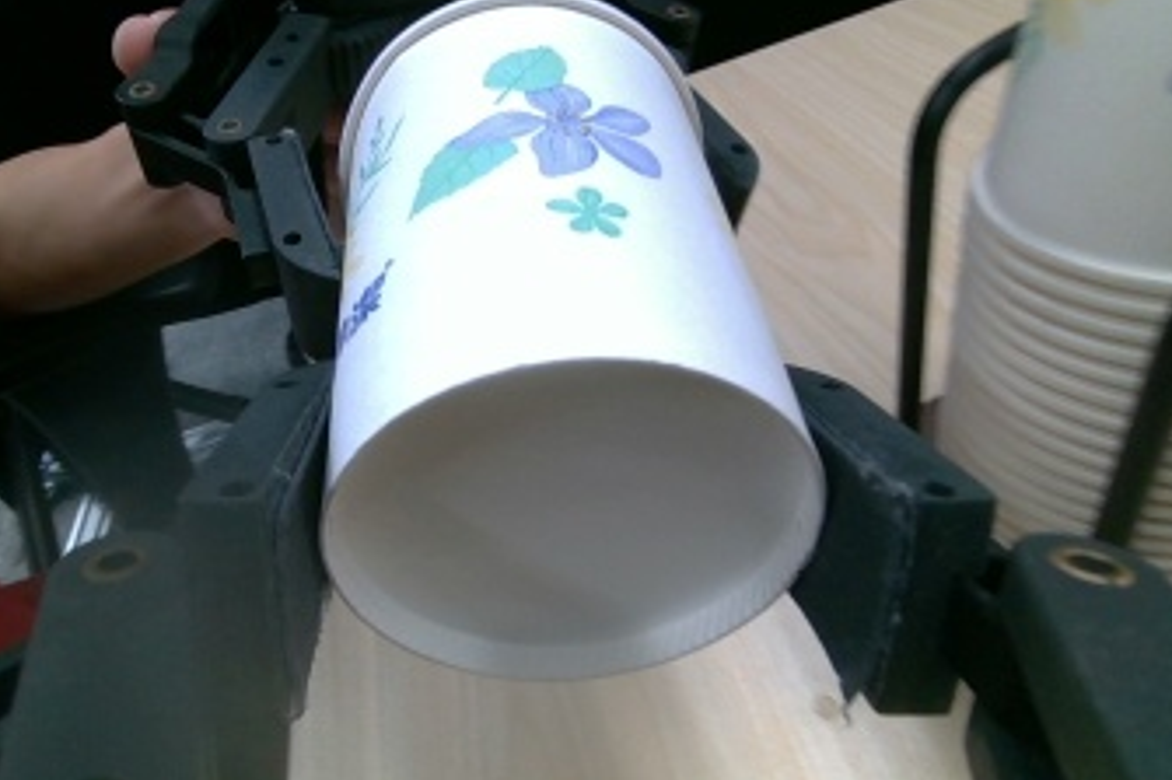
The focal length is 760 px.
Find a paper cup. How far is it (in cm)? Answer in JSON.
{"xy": [572, 515], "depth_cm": 7.1}
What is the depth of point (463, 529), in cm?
7.0
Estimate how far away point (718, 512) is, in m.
0.071
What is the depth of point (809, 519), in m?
0.072
